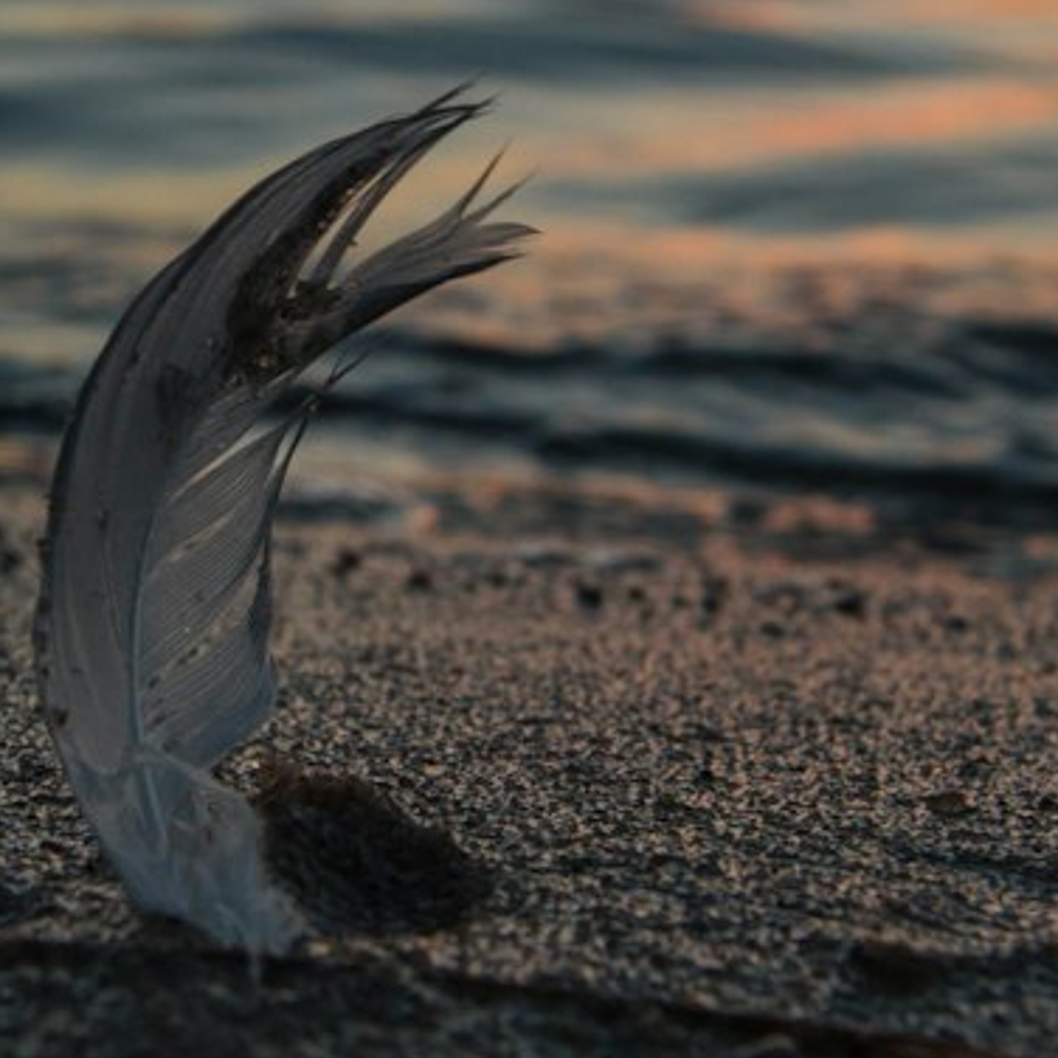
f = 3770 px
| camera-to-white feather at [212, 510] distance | 384 millimeters |
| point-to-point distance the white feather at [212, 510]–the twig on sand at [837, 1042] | 83 millimeters |
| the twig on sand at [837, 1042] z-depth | 348 millimeters |
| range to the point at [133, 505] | 381 millimeters |
